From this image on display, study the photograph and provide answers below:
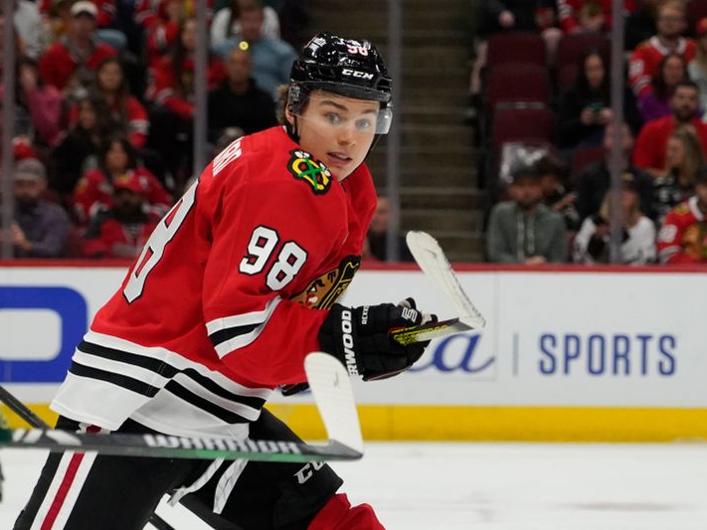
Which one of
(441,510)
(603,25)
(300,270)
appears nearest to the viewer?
(300,270)

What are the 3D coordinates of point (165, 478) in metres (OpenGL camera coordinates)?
(-0.29, -0.33, -4.19)

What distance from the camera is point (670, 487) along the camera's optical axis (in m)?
8.69

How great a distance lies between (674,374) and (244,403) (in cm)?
658

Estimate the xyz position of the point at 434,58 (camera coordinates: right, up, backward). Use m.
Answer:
(0.40, 1.04, -13.63)

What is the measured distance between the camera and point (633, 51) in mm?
11803

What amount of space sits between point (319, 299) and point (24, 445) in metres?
0.94

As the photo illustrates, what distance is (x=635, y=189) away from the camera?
11.0 metres

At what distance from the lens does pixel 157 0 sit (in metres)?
13.0

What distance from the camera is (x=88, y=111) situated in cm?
1174

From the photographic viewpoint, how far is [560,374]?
35.3ft

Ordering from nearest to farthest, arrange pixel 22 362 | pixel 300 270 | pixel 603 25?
pixel 300 270
pixel 22 362
pixel 603 25

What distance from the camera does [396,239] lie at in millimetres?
10993

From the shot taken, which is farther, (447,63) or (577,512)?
(447,63)

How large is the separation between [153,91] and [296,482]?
747 centimetres

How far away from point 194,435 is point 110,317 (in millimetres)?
227

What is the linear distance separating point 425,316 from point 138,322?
0.51m

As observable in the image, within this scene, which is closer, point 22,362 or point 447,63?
point 22,362

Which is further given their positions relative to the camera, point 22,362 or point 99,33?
point 99,33

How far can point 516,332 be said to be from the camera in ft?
35.3

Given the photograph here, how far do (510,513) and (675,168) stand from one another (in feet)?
12.5

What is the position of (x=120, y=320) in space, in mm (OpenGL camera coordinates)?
(-365, -87, -4248)

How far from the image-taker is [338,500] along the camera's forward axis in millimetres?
4691
